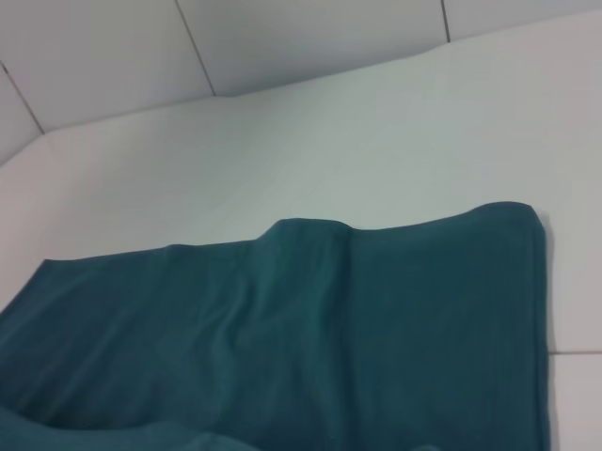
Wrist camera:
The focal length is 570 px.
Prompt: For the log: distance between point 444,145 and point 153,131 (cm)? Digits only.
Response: 54.4

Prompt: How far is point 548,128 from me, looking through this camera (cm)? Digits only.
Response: 57.5

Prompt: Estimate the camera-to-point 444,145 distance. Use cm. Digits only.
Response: 61.7

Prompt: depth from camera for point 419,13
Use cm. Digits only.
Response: 85.3

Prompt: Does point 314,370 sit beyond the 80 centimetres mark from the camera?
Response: No

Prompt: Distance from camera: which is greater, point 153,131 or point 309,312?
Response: point 153,131

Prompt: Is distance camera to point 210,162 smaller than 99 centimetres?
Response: Yes

